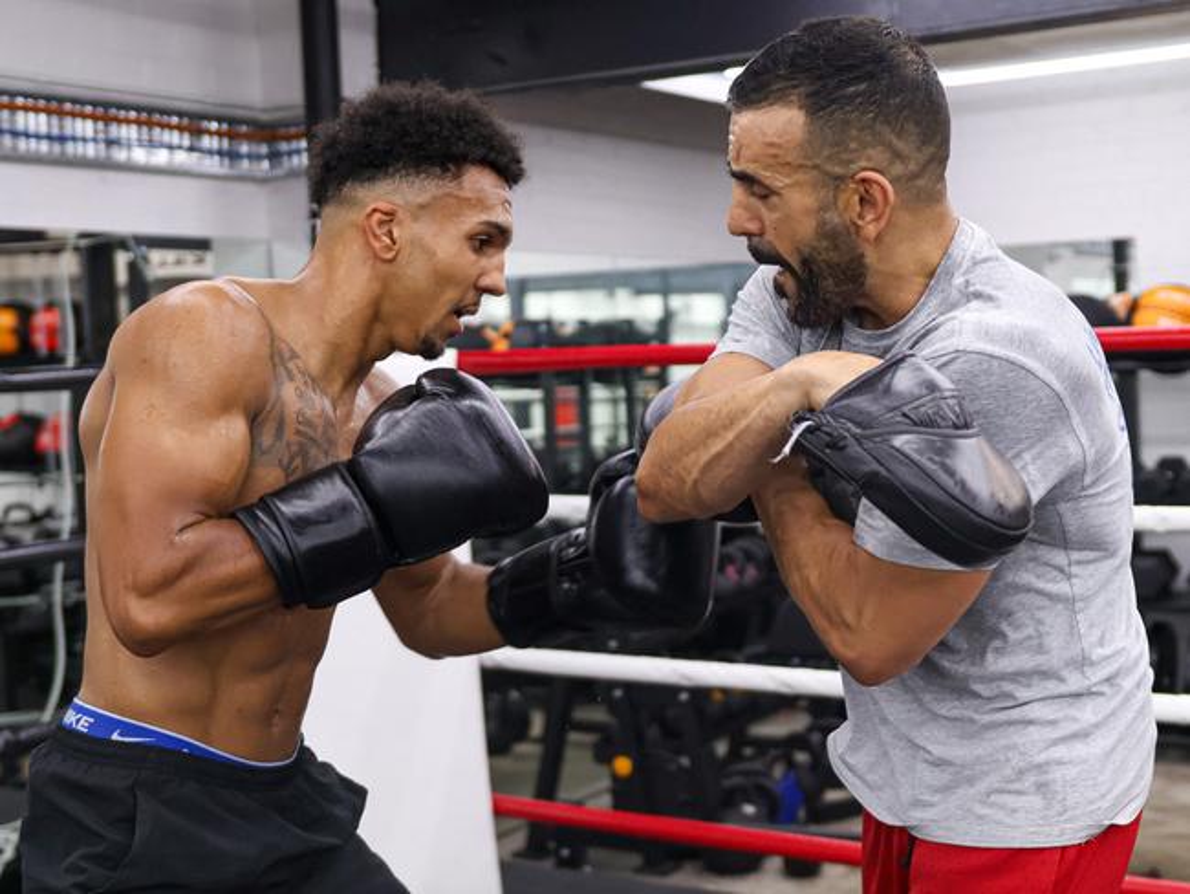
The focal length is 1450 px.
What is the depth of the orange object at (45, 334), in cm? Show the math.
Endpoints: (45, 304), (46, 359)
Real size: about 17.3 cm
Size in pixels = sqrt((46 - 45)^2 + (359 - 304)^2) = 55 px
Distance from the camera = focal length * real size / size in pixels = 1450 * 17.3 / 55 = 456.1 cm
